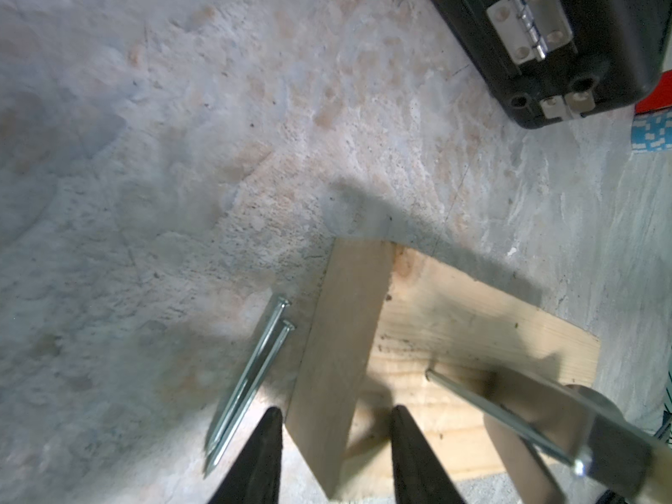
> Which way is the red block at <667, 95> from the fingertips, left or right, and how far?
34.3 cm to the right.
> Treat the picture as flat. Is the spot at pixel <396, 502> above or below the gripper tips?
Below.
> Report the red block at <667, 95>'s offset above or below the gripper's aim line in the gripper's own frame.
9.5 cm up.
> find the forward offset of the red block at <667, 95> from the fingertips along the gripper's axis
26.9 cm.
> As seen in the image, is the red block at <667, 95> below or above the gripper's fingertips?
Above.
